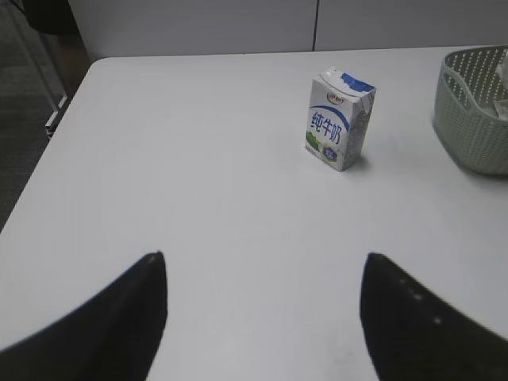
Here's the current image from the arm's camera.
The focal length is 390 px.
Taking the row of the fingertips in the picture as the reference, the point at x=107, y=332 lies below it.
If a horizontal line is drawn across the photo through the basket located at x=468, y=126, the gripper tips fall below it.
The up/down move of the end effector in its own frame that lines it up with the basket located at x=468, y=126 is 37 mm down.
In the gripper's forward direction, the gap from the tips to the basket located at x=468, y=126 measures 350 mm.
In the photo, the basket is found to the right of the gripper.
